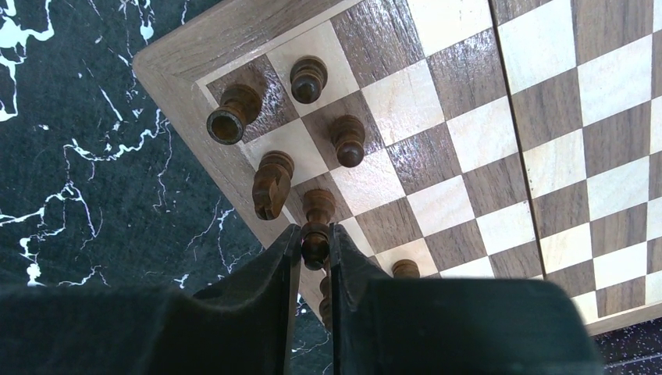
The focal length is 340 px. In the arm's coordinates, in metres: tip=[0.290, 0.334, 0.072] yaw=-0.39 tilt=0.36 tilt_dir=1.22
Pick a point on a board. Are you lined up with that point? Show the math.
Board: at (502, 187)
Going straight down, the gripper lands at: (313, 231)
Gap right in the picture ≈ 0.096 m
Gap up in the picture ≈ 0.005 m
Picture right, in the arm's axes = (cos(yaw), sin(yaw)) = (cos(-0.39), sin(-0.39)) = (0.925, -0.380)
Picture up, in the arm's axes = (-sin(yaw), cos(yaw)) = (0.380, 0.925)
Move = gap right × picture right + gap up × picture up = 0.096 × (0.925, -0.380) + 0.005 × (0.380, 0.925) = (0.091, -0.032) m
Goal = tip + move = (0.290, 0.334) + (0.091, -0.032) = (0.381, 0.302) m
Distance to move = √(0.091² + (-0.032)²) = 0.096 m
Lined up (within 0.02 m)? 0.096 ≥ 0.02, so no
